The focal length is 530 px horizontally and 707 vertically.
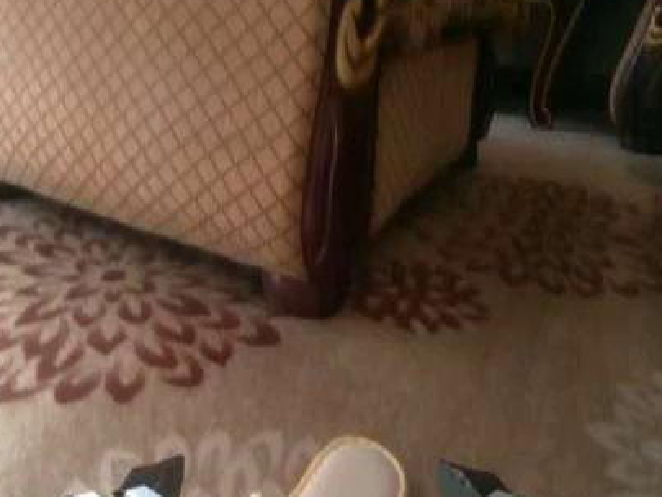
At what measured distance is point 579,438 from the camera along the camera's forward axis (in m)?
0.565

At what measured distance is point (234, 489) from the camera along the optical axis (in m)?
0.462

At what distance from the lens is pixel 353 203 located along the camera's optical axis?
0.692 m

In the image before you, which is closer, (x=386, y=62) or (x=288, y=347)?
(x=288, y=347)

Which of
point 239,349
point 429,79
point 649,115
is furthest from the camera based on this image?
point 649,115

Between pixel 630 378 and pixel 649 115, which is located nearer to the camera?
pixel 630 378

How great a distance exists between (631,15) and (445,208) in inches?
44.06

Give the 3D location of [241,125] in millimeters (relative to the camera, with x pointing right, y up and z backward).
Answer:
(-114, 114, -662)

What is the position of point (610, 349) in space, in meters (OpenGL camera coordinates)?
(0.365, -0.101, -0.726)

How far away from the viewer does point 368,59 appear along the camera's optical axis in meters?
0.667

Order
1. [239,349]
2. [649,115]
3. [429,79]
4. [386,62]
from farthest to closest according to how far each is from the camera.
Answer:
1. [649,115]
2. [429,79]
3. [386,62]
4. [239,349]

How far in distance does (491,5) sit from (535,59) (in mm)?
955

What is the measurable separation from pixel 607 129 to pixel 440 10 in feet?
4.863

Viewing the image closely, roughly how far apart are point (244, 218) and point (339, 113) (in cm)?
15.3

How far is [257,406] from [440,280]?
404 millimetres

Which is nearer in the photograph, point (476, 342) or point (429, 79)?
point (476, 342)

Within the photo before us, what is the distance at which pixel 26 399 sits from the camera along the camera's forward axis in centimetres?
53.6

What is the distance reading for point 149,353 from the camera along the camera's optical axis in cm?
62.4

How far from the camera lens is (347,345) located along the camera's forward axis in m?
0.678

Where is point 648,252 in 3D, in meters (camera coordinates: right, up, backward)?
(0.581, -0.008, -1.035)

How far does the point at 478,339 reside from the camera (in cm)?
72.2

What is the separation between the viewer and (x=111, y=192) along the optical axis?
2.537ft

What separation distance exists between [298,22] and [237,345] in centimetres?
29.9
